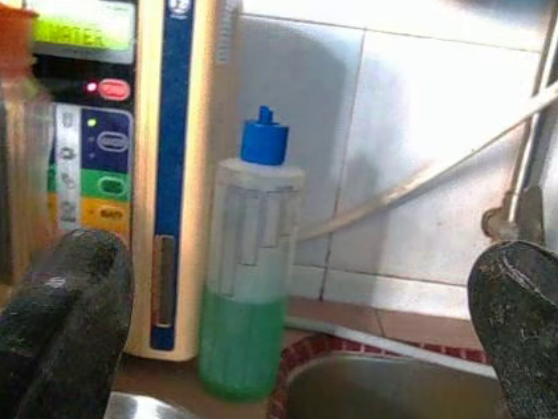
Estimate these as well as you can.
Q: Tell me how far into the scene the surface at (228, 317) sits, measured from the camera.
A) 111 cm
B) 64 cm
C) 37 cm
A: C)
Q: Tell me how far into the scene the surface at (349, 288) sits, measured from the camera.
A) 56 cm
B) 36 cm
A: A)
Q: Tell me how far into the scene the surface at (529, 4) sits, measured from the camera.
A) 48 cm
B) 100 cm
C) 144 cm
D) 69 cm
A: A)
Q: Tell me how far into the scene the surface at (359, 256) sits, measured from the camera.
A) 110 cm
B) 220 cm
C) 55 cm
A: C)
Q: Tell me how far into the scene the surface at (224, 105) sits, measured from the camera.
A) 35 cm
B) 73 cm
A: A)
